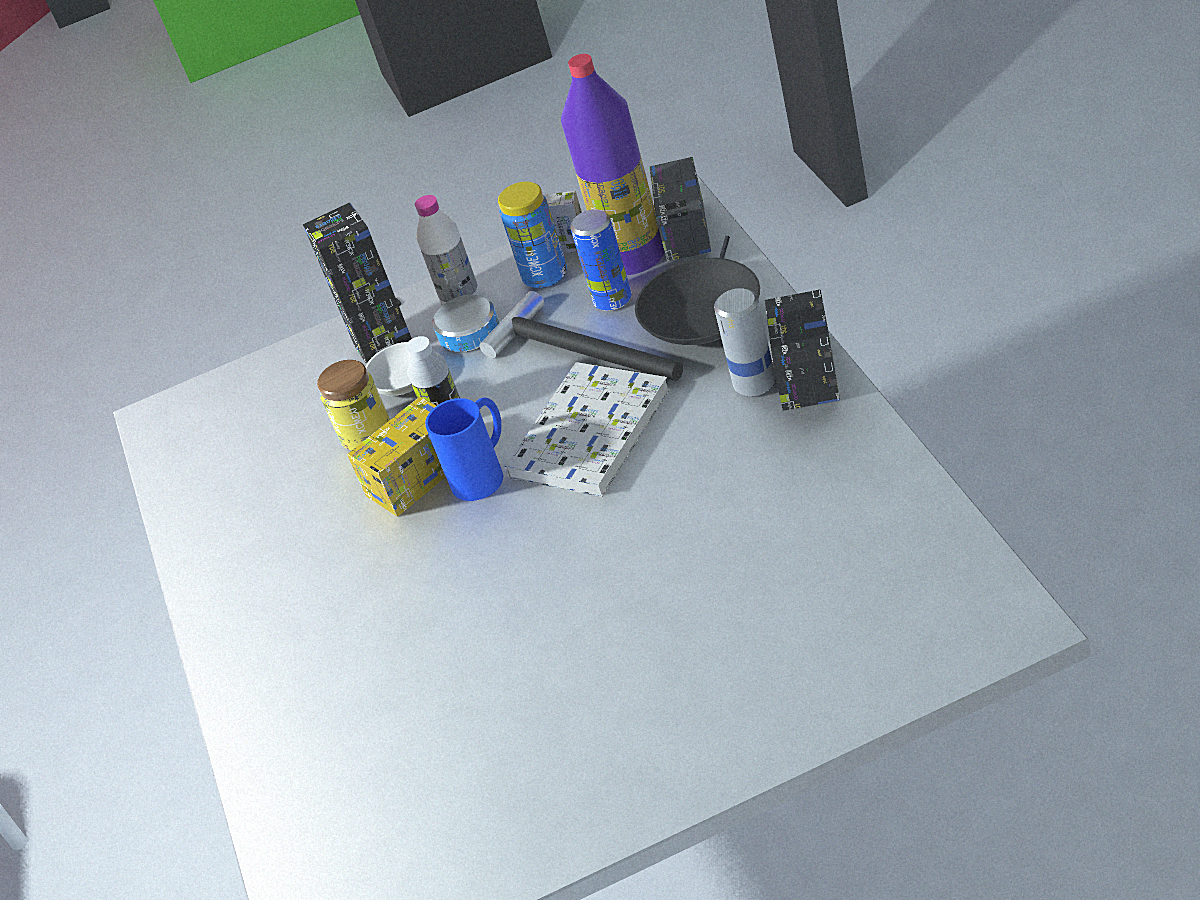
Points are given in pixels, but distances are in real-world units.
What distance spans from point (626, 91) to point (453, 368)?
6.723 feet

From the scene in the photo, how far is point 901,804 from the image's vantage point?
2.679 meters

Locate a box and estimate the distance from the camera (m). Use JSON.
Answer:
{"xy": [398, 460], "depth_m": 2.157}

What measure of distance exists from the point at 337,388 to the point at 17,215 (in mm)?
2592

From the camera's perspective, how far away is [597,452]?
2163 millimetres

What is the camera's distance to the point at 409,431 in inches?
86.06

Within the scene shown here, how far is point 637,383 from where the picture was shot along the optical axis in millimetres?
2237

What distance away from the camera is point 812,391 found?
2149mm

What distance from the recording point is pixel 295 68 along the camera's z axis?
4.720 meters

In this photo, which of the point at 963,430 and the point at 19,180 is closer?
the point at 963,430

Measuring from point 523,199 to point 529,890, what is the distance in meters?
0.974

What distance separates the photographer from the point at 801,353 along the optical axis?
2129 millimetres

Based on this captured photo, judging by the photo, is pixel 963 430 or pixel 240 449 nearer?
pixel 240 449

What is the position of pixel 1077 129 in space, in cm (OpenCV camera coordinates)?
(99.6, -66.8, 376.0)

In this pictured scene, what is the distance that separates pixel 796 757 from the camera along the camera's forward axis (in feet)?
5.915

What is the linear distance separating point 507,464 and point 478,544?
11.5 centimetres

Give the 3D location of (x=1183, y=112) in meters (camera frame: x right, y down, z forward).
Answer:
(1.203, -0.696, 3.719)
